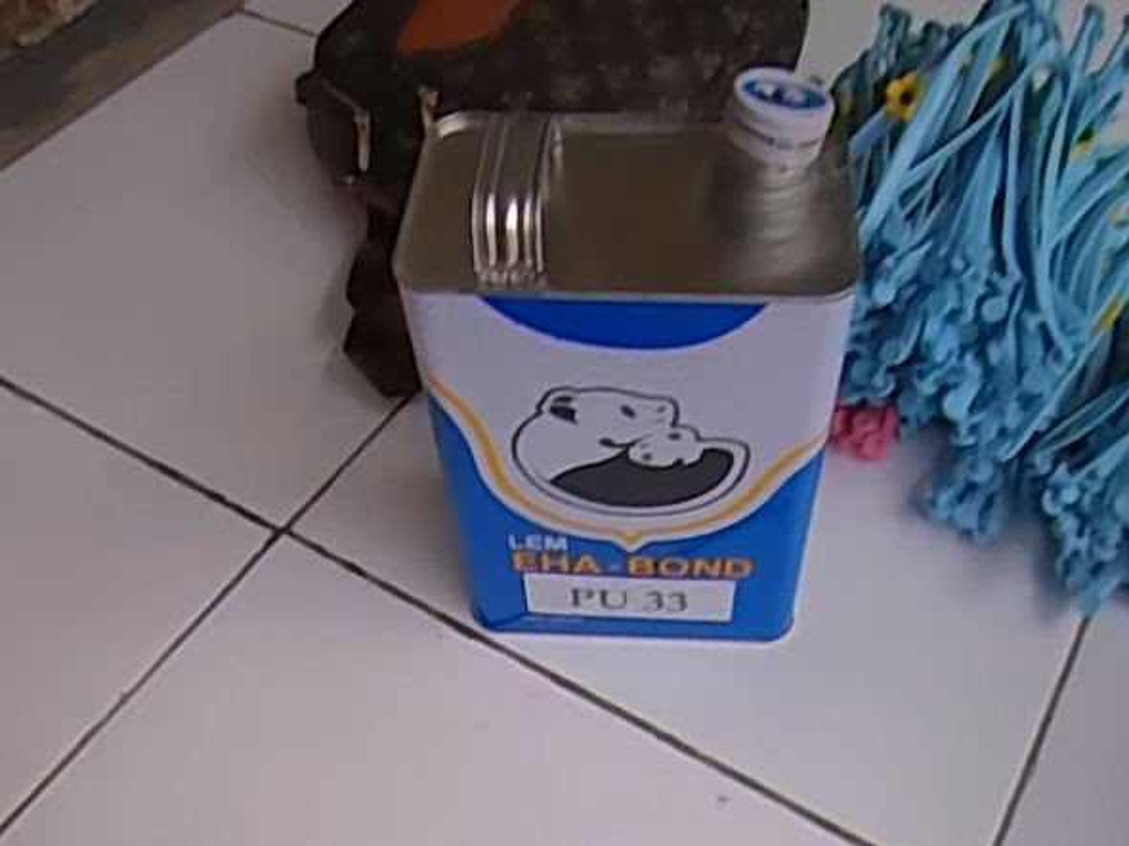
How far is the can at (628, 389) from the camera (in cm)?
51.2
